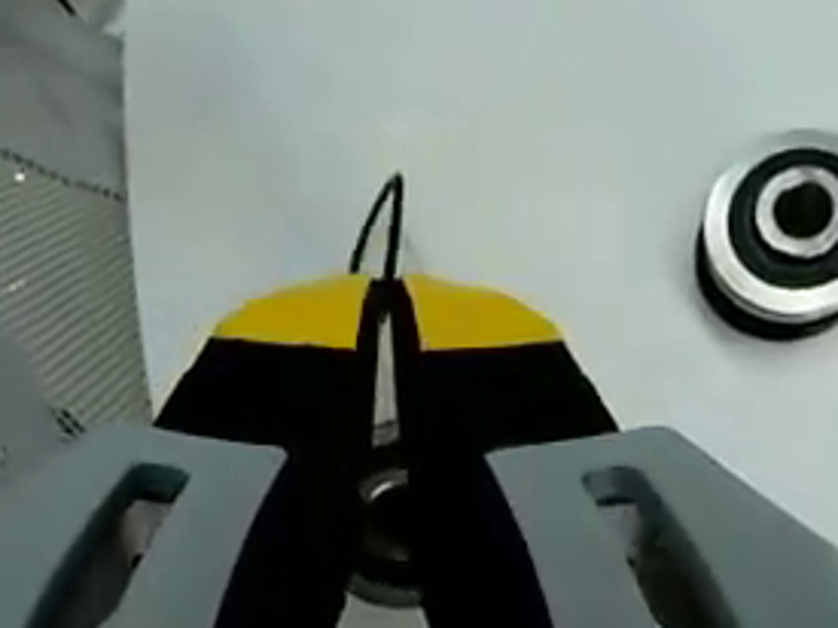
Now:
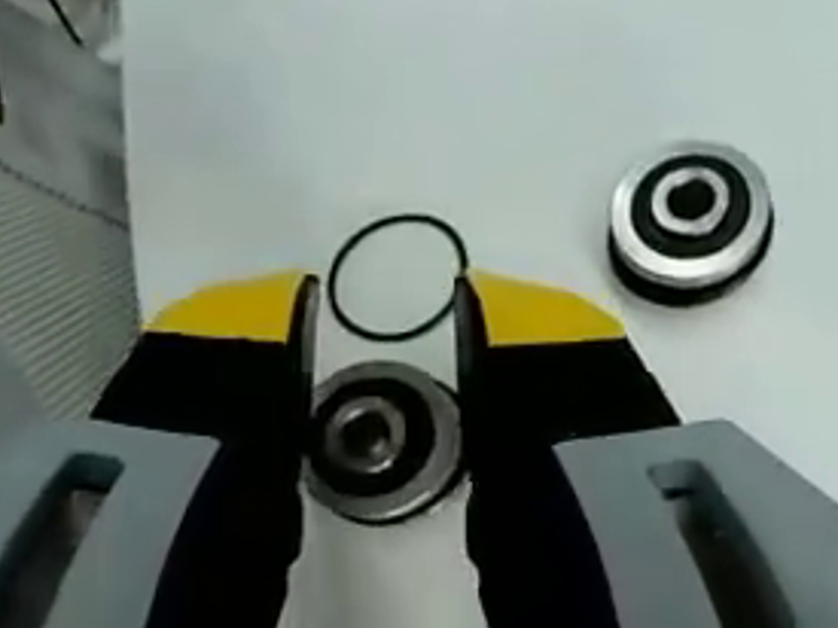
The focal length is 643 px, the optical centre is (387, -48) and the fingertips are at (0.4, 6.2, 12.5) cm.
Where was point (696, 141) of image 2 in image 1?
[800, 132]
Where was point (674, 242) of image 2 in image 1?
[784, 266]
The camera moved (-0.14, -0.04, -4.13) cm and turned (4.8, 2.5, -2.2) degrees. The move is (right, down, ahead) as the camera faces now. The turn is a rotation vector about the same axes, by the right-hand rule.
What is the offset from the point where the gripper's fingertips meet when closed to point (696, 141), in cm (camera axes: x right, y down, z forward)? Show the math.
Match in image 1: (800, 132)
Lens distortion: too large to triangulate
Depth ~ 15.2 cm
Right of the camera ~ 8.2 cm
Down from the camera ~ 5.0 cm
Offset = (right, down, depth) - fingertips = (8.2, 5.0, 15.2) - (0.4, 6.2, 12.5) = (7.8, -1.2, 2.7) cm
Between the fingers? no
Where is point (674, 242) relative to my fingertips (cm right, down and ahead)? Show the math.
Match in image 1: (784, 266)
Lens distortion: too large to triangulate
Depth ~ 13.1 cm
Right of the camera ~ 6.8 cm
Down from the camera ~ 6.9 cm
Offset = (right, down, depth) - fingertips = (6.8, 6.9, 13.1) - (0.4, 6.2, 12.5) = (6.4, 0.7, 0.6) cm
Between the fingers? no
